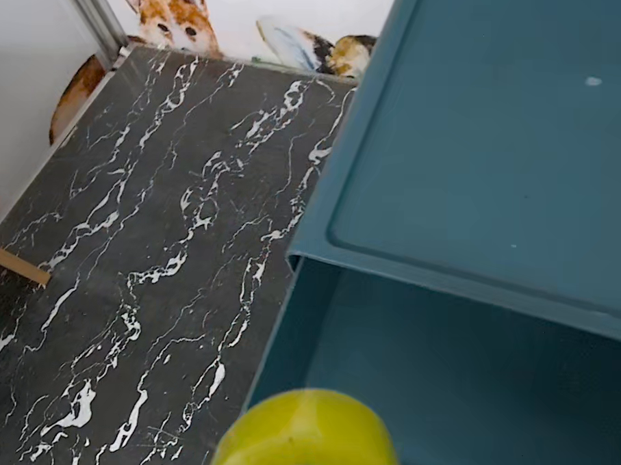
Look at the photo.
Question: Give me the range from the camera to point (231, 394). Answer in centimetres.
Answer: Approximately 38.4 cm.

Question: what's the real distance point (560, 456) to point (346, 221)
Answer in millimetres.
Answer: 126 mm or so.

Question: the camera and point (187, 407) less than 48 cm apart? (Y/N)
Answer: Y.

